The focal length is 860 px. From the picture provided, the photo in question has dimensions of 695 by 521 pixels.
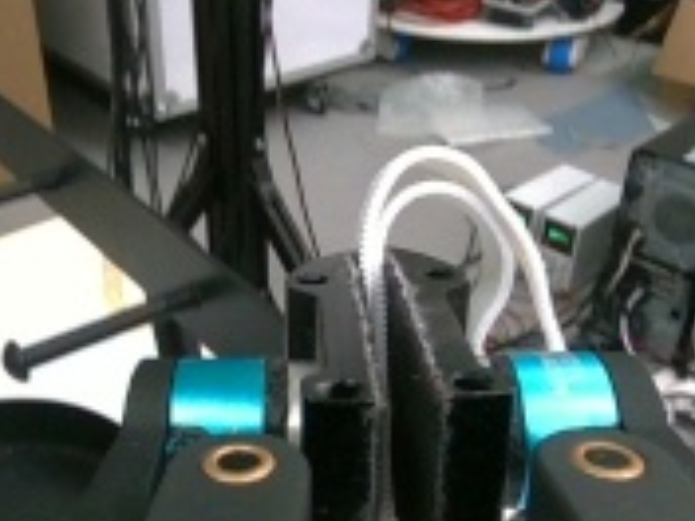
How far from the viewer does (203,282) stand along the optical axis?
17.3 cm

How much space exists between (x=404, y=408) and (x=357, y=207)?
1907mm

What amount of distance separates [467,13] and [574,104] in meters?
0.472

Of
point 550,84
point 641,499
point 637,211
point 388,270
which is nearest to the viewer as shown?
point 641,499

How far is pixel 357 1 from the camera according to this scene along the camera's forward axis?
2.430m

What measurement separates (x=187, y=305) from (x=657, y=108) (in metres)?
2.546

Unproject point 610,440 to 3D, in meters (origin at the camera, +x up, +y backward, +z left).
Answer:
(-0.016, -0.075, -0.022)

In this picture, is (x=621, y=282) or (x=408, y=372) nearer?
(x=408, y=372)

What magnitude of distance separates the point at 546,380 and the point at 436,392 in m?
0.012

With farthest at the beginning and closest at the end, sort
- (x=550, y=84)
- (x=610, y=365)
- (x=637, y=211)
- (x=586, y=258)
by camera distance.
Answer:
(x=550, y=84) → (x=586, y=258) → (x=637, y=211) → (x=610, y=365)

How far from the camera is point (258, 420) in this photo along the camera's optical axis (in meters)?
0.085

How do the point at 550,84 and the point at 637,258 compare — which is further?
the point at 550,84

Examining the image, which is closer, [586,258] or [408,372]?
[408,372]

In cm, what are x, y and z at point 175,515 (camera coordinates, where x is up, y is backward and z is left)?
(-1.9, -6.3, 1.3)

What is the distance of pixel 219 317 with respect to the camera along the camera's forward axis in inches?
6.83

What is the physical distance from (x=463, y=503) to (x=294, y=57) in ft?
7.763

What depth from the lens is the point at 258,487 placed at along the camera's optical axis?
0.220ft

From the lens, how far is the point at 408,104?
2499mm

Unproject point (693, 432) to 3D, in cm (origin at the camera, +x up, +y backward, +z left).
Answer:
(-26.7, -135.7, -53.0)

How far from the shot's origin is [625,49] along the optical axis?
9.791 ft

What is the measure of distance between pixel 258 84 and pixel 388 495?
1262mm

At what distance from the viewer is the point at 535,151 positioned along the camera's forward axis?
7.409ft

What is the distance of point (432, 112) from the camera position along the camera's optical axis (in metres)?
2.465
